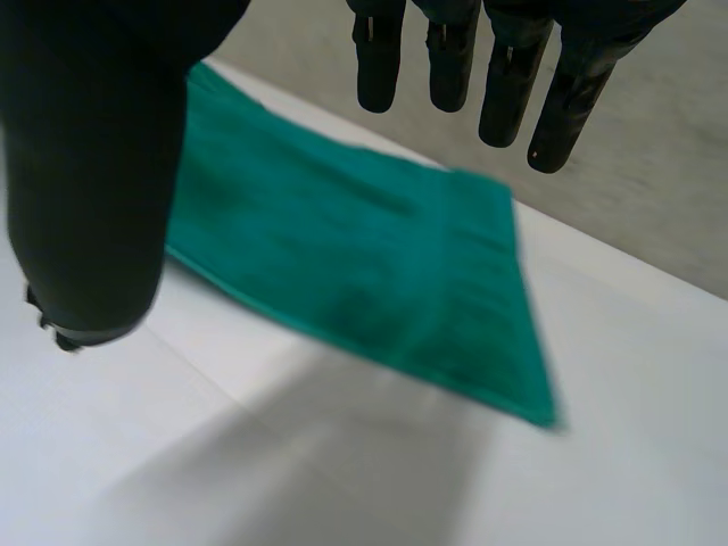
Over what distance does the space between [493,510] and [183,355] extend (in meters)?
0.140

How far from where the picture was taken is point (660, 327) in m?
0.393

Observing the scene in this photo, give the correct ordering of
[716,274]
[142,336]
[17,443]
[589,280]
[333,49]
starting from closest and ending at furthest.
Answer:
[17,443], [142,336], [589,280], [716,274], [333,49]

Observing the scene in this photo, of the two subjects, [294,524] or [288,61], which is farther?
[288,61]

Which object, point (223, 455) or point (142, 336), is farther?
point (142, 336)

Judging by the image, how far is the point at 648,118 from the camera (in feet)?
1.720

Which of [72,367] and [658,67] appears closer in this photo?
[72,367]

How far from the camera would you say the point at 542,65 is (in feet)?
1.848

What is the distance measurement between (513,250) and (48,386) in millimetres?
369

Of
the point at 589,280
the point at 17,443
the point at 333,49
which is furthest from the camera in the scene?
the point at 333,49

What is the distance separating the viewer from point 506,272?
36.9 cm

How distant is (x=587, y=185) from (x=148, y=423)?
0.583 m

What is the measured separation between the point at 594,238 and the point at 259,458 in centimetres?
55.6

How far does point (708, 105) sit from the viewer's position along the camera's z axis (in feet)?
1.619

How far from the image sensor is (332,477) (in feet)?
0.536

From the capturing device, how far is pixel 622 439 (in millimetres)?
239

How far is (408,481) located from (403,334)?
0.090 metres

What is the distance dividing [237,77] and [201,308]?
583 millimetres

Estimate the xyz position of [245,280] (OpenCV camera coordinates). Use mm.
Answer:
(-62, 6, 244)

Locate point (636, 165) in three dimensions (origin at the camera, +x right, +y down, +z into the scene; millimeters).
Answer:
(338, -127, 544)

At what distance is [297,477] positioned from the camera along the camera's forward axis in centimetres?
15.9

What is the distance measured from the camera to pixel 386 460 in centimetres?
17.7

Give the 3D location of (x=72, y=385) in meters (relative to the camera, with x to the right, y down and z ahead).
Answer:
(-0.104, 0.042, 0.160)
